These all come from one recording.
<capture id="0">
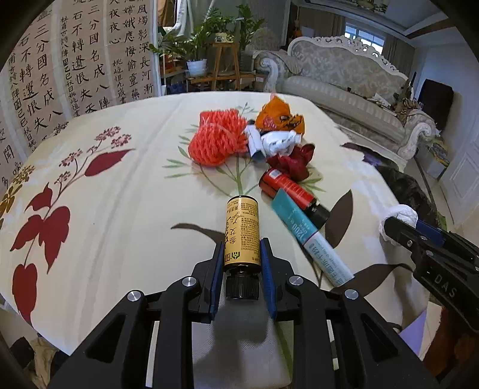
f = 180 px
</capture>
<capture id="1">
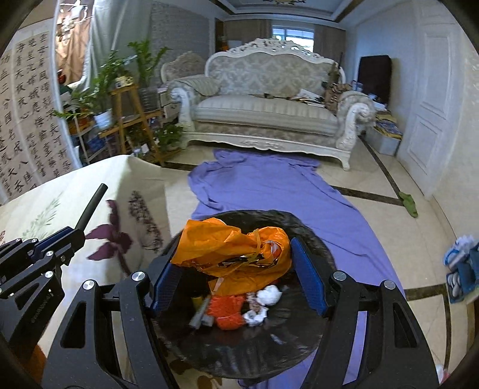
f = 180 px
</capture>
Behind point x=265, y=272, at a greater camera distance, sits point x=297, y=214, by 0.95 meters.
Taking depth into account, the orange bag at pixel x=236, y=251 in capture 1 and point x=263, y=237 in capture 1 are 0.02 meters apart.
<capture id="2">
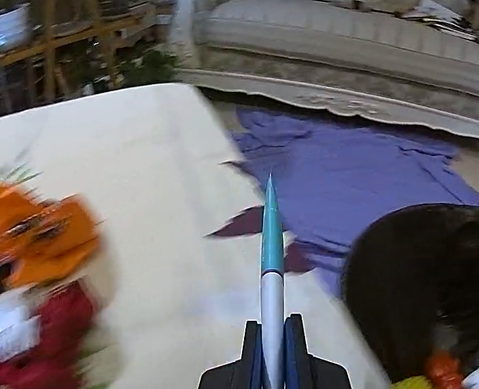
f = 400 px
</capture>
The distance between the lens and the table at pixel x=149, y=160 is 0.31 meters.
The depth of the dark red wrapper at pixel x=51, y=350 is 0.15 meters.
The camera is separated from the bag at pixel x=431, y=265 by 0.39 meters.
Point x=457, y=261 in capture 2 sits 0.39 meters from the camera.
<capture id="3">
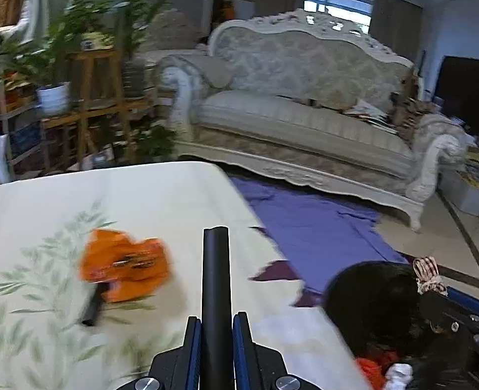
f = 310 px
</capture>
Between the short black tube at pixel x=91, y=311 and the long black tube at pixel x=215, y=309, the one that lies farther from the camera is the short black tube.
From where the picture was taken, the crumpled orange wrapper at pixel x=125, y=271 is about 0.22 meters away.
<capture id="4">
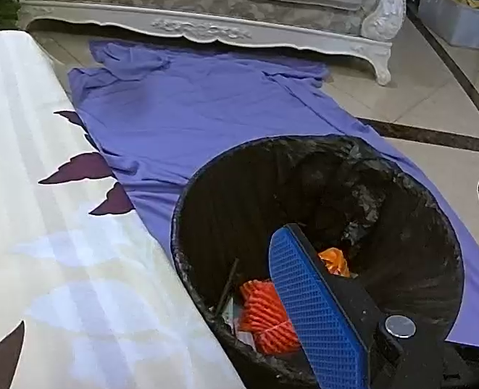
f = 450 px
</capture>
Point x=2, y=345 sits 0.19 meters from the camera.
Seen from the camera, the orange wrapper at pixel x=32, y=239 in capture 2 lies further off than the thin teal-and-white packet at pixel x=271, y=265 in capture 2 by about 0.06 meters.
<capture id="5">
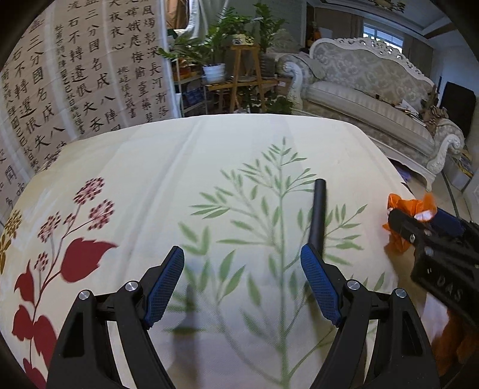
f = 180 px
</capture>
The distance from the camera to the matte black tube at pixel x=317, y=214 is 0.15 meters.
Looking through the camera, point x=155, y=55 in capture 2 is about 1.61 meters away.
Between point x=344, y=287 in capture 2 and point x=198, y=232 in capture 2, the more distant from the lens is point x=344, y=287 in capture 2.
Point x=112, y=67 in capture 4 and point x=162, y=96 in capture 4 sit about 0.27 meters from each other.
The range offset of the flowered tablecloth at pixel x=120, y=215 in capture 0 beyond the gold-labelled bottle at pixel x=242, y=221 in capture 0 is 0.03 meters.
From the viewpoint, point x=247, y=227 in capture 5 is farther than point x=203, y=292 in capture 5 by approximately 0.04 meters.
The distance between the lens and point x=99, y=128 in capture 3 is 1.41 meters.
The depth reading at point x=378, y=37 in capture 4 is 1.68 meters.
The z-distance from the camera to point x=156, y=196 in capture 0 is 0.17 meters.
